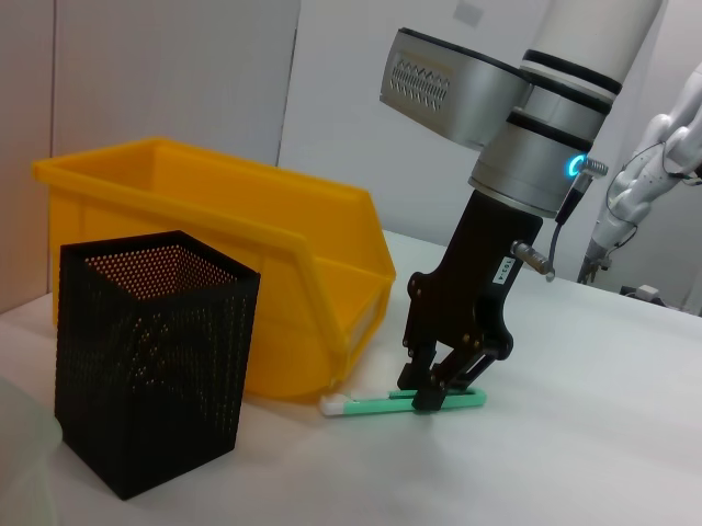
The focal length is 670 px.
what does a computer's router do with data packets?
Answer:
Forwards them between networks.
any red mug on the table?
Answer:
No, no red mug.
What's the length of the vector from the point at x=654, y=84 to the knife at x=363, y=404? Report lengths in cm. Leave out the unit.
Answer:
235.1
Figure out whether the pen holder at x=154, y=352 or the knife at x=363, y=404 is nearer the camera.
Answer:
pen holder
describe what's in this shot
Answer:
A robot arm's black gripper is down at a slim green and white item on a white table, next to a yellow bin and a black mesh holder, with another robot arm in the background.
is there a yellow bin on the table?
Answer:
Yes, there's a yellow plastic bin on the table.
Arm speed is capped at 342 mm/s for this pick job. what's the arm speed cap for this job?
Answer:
The arm speed is capped at 342 mm/s.
